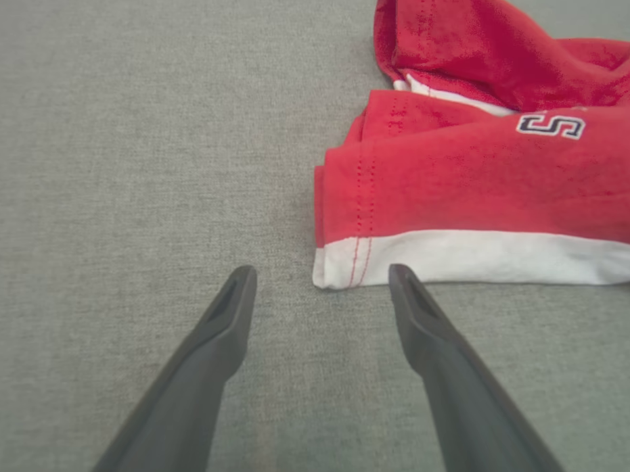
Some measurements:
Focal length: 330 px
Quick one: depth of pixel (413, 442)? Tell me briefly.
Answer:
4.7 inches.
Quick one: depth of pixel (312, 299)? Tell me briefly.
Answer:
5.2 inches.
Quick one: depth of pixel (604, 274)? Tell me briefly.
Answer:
5.6 inches.
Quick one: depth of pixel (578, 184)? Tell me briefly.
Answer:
4.8 inches.
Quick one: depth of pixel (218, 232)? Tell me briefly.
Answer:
5.5 inches.
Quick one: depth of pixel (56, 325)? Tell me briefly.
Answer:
4.8 inches.
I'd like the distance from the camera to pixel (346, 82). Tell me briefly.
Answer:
I'd say 7.4 inches.
